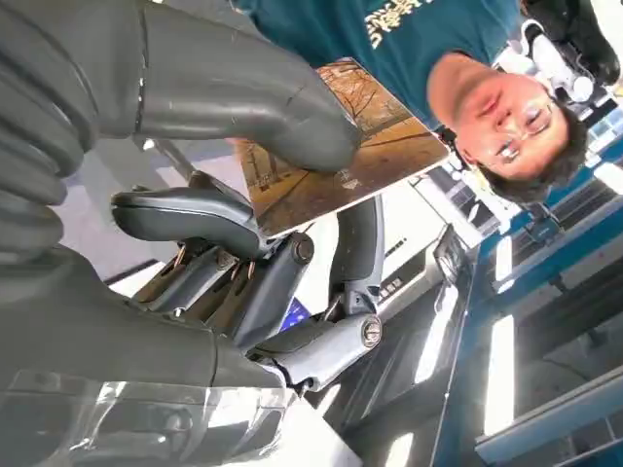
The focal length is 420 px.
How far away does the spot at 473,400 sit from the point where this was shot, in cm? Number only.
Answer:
310.2
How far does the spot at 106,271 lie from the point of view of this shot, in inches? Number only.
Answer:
133.8
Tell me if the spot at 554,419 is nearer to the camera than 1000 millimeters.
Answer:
No.
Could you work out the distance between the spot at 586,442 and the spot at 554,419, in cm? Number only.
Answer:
18.4
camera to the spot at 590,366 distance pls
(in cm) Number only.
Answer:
284.4
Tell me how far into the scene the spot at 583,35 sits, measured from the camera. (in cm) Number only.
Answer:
156.5
